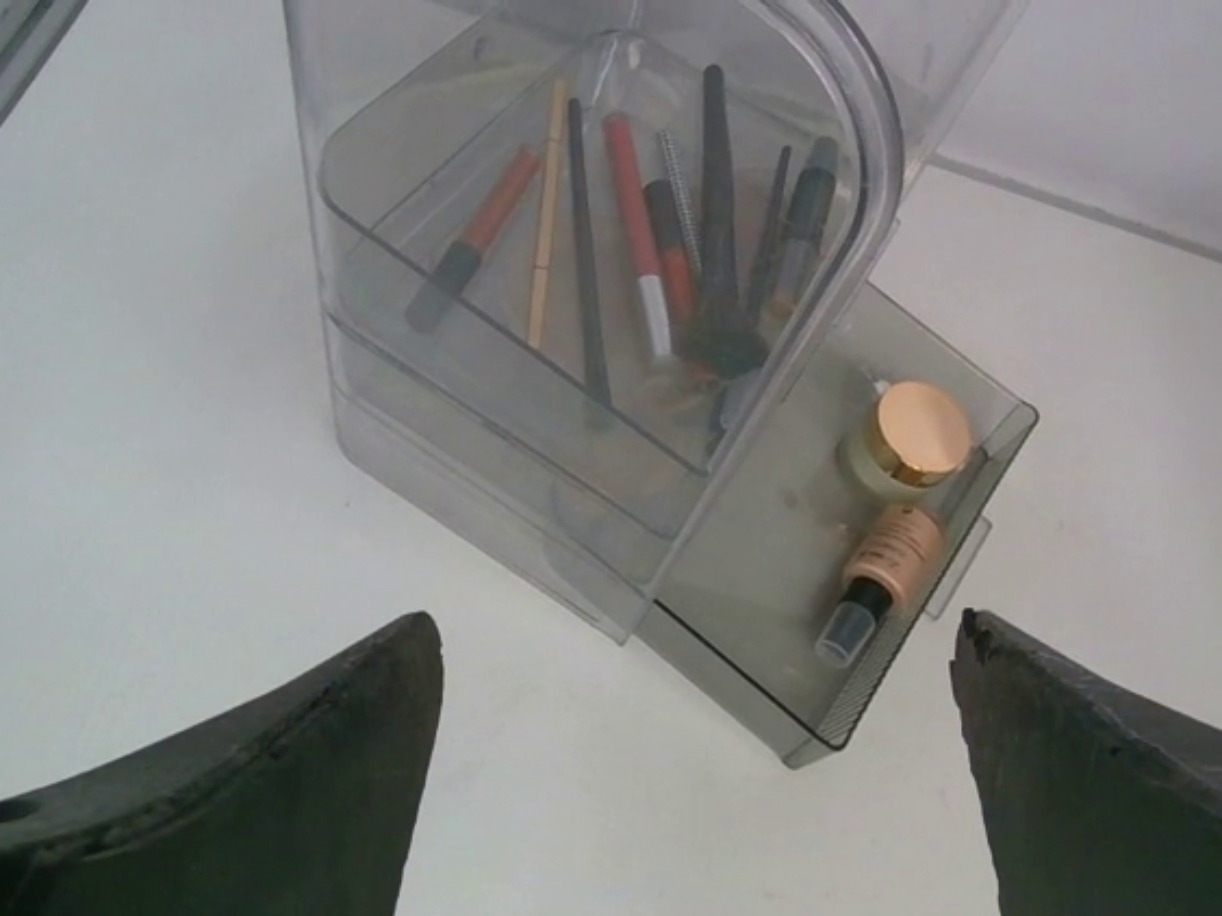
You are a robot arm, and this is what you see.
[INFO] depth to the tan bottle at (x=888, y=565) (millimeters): 460
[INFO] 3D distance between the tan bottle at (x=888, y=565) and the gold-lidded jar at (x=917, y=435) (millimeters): 74
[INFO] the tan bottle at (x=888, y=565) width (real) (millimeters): 34
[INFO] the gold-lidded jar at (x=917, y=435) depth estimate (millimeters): 485
